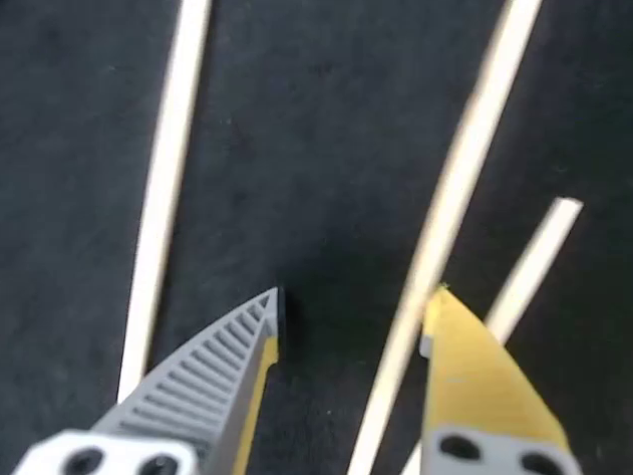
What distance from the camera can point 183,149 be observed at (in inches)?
4.81

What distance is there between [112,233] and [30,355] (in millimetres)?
48

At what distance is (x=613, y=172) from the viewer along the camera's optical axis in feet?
0.379

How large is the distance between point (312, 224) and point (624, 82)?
0.084 metres

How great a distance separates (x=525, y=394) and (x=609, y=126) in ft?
0.229

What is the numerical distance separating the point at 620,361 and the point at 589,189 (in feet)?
0.159

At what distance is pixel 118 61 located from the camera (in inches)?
4.64

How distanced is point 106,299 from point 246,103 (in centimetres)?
7.0

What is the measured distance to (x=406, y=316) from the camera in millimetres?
128

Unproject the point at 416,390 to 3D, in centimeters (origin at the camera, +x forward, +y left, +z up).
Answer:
(13.4, -2.9, -4.4)

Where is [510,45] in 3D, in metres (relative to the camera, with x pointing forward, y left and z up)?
(0.112, -0.047, 0.047)

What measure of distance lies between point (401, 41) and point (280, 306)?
0.075m

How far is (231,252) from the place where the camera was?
5.03 inches

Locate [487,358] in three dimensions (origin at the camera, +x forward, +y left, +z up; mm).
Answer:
(99, -36, -26)

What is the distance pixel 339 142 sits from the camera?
119mm

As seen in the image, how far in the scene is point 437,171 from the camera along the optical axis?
0.120 meters

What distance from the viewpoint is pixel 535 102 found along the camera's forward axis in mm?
114

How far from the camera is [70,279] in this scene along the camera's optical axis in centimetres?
13.2
